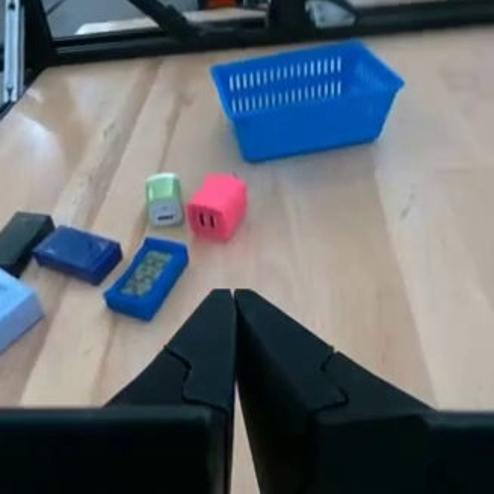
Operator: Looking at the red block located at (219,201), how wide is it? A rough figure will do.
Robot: 0.04 metres
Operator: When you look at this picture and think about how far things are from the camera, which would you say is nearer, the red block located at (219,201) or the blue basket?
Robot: the red block
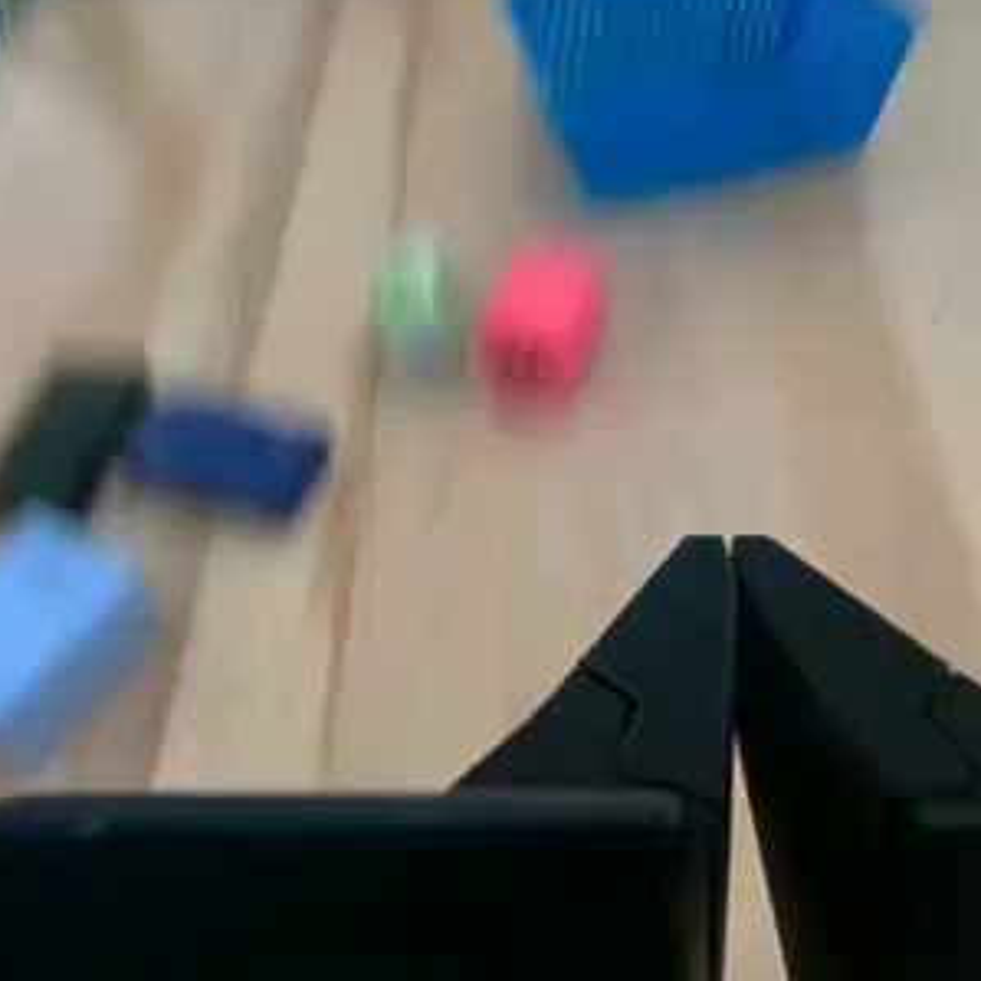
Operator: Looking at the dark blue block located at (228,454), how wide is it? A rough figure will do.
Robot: 0.03 metres
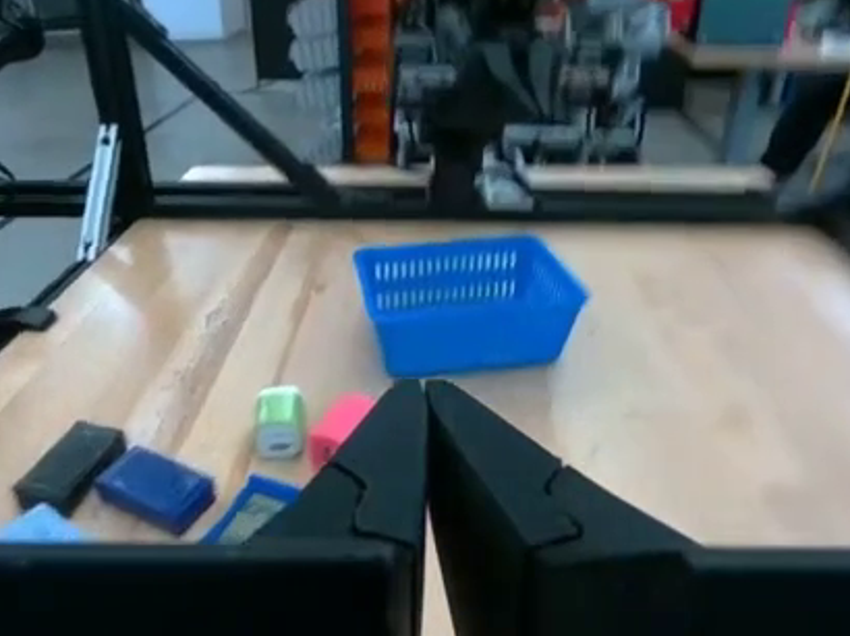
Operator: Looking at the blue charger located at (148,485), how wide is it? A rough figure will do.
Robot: 0.04 metres
